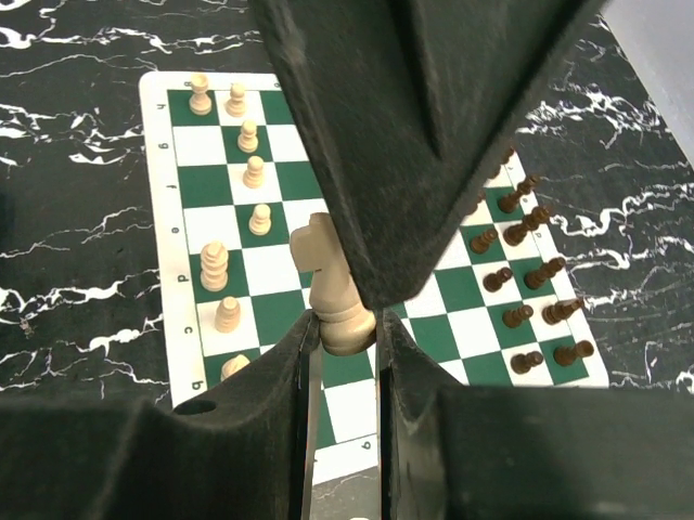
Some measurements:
What's the distance to the pale knight @ (330, 284) from the camera position?
A) 5.7 centimetres
B) 26.8 centimetres
C) 2.6 centimetres
D) 12.3 centimetres
Answer: D
Work out how far the spot at pixel (209, 304) is from the camera's viewpoint.
A) 17.0 centimetres
B) 8.8 centimetres
C) 32.6 centimetres
D) 4.6 centimetres
Answer: C
how far is it the spot at pixel (209, 304) to the spot at pixel (548, 119)
A) 18.7 centimetres
B) 8.8 centimetres
C) 39.8 centimetres
Answer: C
Please estimate how far the pale knight @ (330, 284) lies from the spot at pixel (46, 259).
A) 18.2 centimetres
B) 27.1 centimetres
Answer: B
What's the depth of the spot at pixel (373, 283) in this frame?
A) 9.7 centimetres
B) 20.1 centimetres
Answer: A
What distance is the spot at pixel (205, 250) from the camera at?
A) 16.3 centimetres
B) 29.2 centimetres
C) 9.1 centimetres
Answer: B
Depth of the spot at pixel (361, 375) from the viewer?
A) 33.1 centimetres
B) 15.7 centimetres
Answer: A
